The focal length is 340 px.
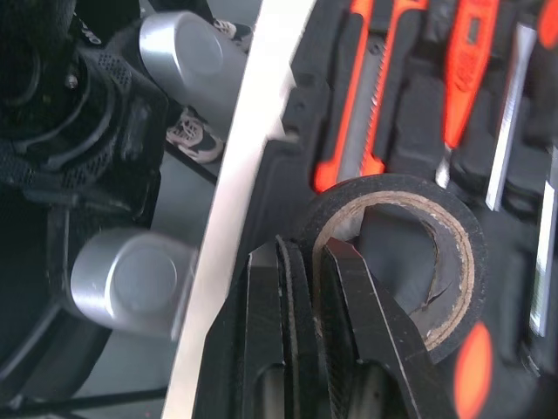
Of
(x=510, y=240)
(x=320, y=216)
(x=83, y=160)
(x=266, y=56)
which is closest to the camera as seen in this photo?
(x=320, y=216)

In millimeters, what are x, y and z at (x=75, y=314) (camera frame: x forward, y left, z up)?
(278, 165, -86)

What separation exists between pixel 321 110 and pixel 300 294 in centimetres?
11.4

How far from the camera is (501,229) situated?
0.139 meters

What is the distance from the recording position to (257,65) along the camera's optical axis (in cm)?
20.1

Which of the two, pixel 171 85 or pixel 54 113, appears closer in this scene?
pixel 54 113

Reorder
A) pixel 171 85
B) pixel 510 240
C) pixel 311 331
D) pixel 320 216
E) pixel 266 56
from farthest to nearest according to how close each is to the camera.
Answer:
1. pixel 171 85
2. pixel 266 56
3. pixel 510 240
4. pixel 320 216
5. pixel 311 331

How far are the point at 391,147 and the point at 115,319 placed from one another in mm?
234

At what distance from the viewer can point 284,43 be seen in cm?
20.3

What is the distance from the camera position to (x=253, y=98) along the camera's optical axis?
19.5 centimetres

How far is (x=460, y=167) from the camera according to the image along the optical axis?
5.91 inches

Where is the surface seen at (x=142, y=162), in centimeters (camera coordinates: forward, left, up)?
(29.0, 11.4, 3.9)

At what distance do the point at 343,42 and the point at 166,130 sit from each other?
0.665 feet

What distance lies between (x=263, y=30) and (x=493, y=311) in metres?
0.189

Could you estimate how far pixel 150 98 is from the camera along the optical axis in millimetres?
294

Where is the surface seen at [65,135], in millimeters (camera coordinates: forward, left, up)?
(232, 144, 50)

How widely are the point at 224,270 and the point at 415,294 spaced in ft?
0.292

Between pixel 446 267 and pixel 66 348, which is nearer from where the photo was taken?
pixel 446 267

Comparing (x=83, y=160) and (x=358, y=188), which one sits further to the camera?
(x=83, y=160)

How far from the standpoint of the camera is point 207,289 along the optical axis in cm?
17.0

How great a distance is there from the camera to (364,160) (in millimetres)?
154

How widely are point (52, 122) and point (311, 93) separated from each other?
0.173 meters

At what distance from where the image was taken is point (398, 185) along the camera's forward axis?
9.7cm
